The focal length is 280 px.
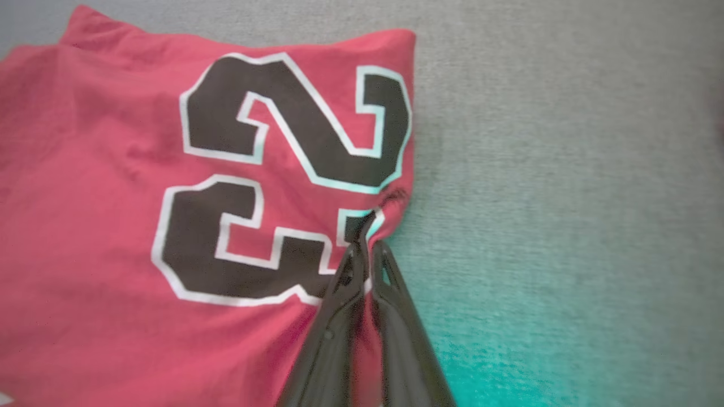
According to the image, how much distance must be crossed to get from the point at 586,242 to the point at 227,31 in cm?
21.8

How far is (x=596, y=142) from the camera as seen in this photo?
11.2 centimetres

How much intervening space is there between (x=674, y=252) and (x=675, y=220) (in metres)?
0.013

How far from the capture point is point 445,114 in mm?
125

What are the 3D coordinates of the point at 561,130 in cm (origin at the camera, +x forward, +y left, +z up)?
(11.6, -8.4, 4.1)

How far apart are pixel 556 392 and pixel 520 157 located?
8.6 centimetres

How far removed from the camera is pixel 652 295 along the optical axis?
3.60 inches

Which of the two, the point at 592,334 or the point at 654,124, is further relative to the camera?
the point at 654,124

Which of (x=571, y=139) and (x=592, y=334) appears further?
(x=571, y=139)

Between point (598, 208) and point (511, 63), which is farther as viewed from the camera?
point (511, 63)

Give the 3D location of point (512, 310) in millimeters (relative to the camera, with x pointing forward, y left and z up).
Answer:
(95, -52, -29)

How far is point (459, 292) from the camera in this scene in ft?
0.325

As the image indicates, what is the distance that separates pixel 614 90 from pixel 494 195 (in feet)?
0.263

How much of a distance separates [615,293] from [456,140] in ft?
0.265

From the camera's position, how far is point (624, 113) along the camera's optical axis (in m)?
0.116

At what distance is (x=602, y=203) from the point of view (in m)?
0.103

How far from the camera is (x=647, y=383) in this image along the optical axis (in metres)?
0.084

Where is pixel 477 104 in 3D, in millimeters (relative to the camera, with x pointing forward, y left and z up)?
(125, -52, 55)

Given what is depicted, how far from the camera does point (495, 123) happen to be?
0.121m

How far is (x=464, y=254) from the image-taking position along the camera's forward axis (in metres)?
0.103
